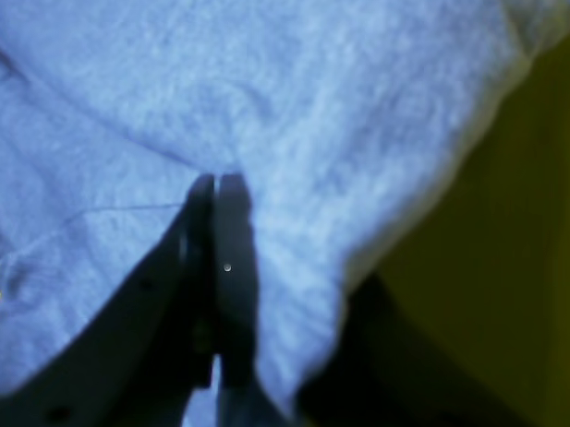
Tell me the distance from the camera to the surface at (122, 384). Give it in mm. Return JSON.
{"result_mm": 62}
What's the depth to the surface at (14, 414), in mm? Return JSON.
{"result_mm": 56}
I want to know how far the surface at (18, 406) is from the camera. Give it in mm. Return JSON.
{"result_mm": 57}
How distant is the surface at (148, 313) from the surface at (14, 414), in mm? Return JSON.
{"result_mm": 24}
